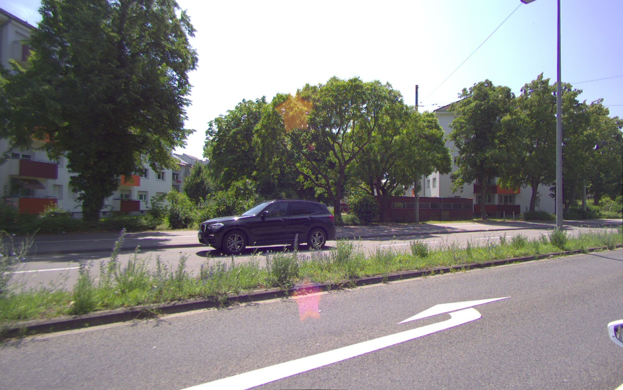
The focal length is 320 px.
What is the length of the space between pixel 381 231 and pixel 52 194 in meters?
26.1

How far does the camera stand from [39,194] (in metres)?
25.2

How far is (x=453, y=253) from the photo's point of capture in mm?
8090

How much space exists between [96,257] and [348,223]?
772cm

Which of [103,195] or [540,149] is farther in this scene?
[540,149]

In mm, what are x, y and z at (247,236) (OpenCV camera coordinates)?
(-2072, 1170, 9998)

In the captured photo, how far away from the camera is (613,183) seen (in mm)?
49134

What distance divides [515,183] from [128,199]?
141 ft

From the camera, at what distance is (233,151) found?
31482 millimetres

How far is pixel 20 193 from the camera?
23.4 meters

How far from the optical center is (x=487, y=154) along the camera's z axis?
26.2m

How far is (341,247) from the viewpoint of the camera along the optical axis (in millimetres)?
6910

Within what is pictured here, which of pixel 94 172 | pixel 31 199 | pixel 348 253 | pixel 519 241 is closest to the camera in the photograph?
pixel 348 253

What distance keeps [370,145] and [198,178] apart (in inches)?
1560

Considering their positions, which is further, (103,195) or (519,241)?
(103,195)

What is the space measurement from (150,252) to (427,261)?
7896mm

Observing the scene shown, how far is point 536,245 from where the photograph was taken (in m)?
9.66

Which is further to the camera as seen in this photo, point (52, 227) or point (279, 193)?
point (279, 193)

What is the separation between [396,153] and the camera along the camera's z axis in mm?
21916

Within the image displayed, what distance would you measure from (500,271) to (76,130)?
16.0m

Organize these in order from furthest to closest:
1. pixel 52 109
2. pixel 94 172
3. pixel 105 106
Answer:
1. pixel 94 172
2. pixel 105 106
3. pixel 52 109

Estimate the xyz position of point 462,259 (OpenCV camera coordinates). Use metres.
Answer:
(3.51, 1.40, 7.54)

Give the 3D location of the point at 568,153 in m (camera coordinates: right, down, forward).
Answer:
(27.05, -4.46, 33.87)
